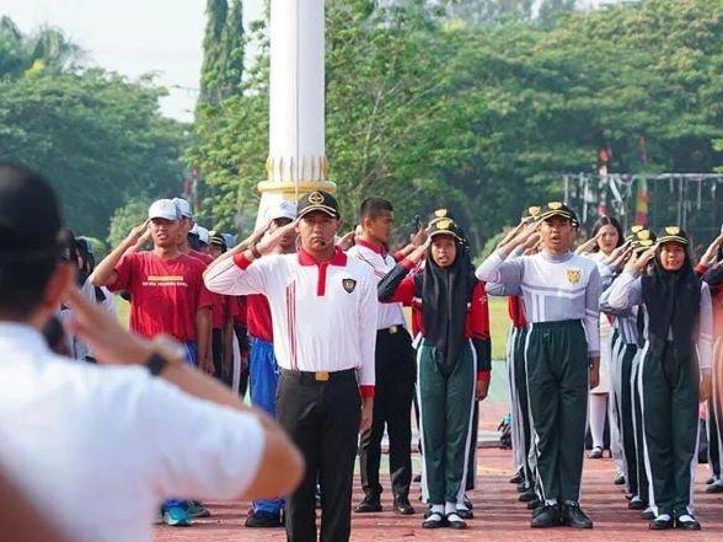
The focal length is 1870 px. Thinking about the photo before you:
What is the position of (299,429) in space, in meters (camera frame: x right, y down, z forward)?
(-0.31, 0.80, 9.42)

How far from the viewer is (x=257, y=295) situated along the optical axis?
1161 centimetres

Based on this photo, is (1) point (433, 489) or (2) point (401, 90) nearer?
(1) point (433, 489)

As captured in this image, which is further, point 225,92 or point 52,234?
point 225,92

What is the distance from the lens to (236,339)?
1365cm

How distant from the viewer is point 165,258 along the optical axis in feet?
38.4

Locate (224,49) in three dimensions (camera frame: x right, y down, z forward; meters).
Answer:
(-4.92, -7.94, 67.04)

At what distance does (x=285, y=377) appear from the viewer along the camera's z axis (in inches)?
374

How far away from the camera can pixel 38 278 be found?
259cm

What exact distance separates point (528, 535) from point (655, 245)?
2137 millimetres

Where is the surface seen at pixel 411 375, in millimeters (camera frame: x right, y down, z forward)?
(347, 728, 13017)

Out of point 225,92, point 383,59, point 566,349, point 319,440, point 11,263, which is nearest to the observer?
point 11,263

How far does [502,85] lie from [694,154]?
7186mm

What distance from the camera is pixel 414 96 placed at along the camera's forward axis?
40942 millimetres

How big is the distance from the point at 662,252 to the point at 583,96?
54659mm

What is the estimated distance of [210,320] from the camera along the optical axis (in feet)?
39.0

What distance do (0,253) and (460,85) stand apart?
6519 centimetres

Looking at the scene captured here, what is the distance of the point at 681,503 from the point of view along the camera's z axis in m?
12.3

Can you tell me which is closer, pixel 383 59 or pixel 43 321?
pixel 43 321

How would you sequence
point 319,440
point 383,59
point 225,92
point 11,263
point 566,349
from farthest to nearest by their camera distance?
point 225,92 > point 383,59 > point 566,349 > point 319,440 > point 11,263

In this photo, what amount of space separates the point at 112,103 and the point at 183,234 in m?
58.9

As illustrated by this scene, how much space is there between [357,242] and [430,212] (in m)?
43.7

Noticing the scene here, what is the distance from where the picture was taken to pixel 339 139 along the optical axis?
3972 cm
